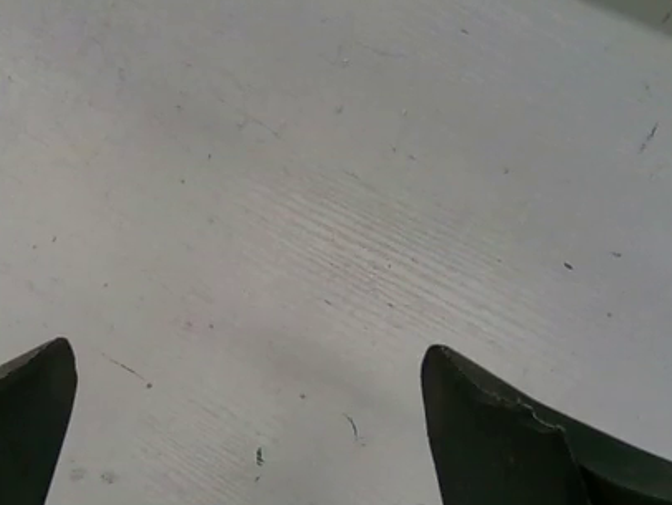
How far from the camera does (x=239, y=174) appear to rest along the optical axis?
309mm

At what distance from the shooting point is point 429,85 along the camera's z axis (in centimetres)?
31.3

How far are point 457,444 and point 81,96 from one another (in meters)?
0.265

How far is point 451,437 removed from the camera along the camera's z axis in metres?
0.131

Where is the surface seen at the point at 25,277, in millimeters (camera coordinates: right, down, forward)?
(-152, 12, 304)

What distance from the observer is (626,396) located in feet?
0.979

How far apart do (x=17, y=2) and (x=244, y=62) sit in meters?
0.121

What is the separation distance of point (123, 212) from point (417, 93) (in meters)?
0.151

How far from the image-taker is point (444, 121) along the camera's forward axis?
0.312m

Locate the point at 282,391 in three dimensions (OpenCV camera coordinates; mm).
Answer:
(-25, 65, 299)

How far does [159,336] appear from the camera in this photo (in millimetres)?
301

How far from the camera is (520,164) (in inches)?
12.18

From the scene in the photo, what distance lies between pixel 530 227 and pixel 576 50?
0.085m

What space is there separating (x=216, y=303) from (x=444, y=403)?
18.5cm

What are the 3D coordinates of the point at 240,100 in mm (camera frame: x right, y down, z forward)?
(-46, -73, 313)

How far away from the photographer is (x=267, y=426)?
29.7 centimetres

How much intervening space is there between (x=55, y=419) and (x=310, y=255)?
183mm

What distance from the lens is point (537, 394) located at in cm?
29.8
